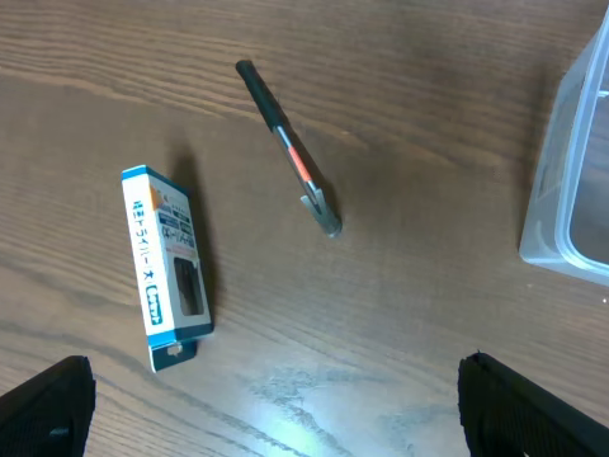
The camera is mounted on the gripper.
Operator: Teleop check — nudging the hand 0.4 metres forward, would it still be short of the blue-white box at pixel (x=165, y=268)?
Options: Yes | No
Robot: No
Operator: Does aligning the hand with the blue-white box involve moving right?
Options: Yes | No
Robot: No
